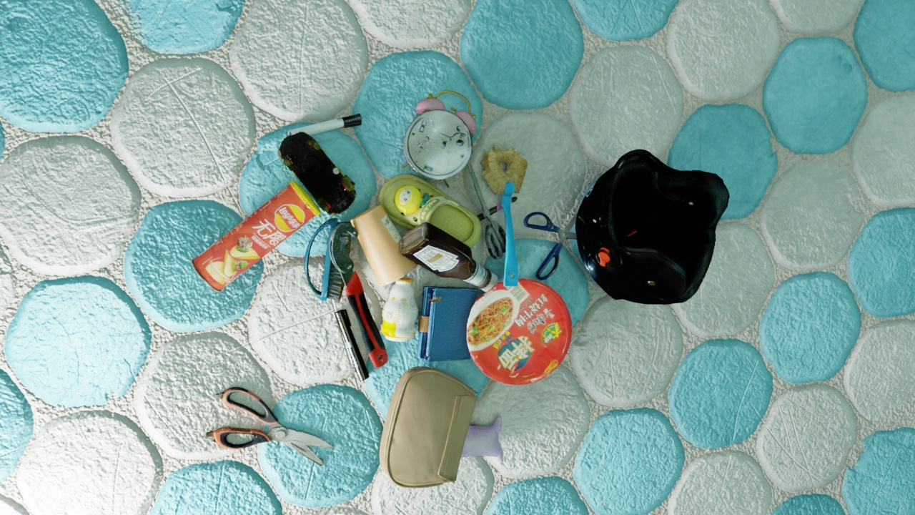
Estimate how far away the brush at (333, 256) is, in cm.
111.8
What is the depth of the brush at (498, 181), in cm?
114.7
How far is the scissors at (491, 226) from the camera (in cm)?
114.4
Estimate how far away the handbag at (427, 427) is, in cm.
115.3
